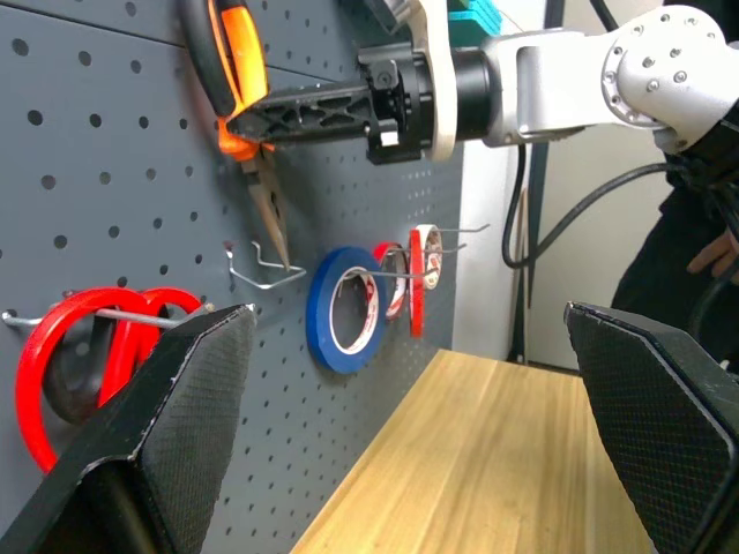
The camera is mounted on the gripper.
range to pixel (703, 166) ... 25.2 cm.
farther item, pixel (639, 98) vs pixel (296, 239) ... Pixel (296, 239).
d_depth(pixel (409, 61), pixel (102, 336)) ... 4.8 cm.
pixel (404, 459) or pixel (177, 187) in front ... Pixel (177, 187).
